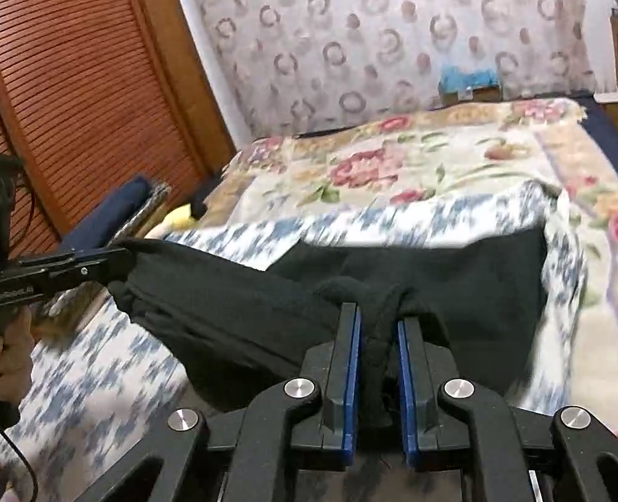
What's the z-distance of the point at <130, 160> from the camera? [cm]
Answer:
126 centimeters.
Find the real distance, not the image one, between the point at <106, 182> and the point at <150, 9>. [cm]
Answer:
75 centimeters.
How far is the point at <130, 160> away from the point at <441, 38>? [cm]
Answer:
162 centimeters.
I wonder if the point at <150, 9> is further away from the camera than the point at <460, 162>. (yes/no)
Answer:
Yes.
For the point at <106, 182> and the point at <470, 60>, whose distance to the camera is larger?
Answer:
The point at <470, 60>.
Give the depth of the point at <441, 38> relative to the camera. [cm]
Answer:
170 centimeters.
depth of the point at <447, 29>
[cm]
Answer:
166 centimeters.
need distance the point at <460, 162> to the point at <470, 60>
[cm]
Answer:
116 centimeters.
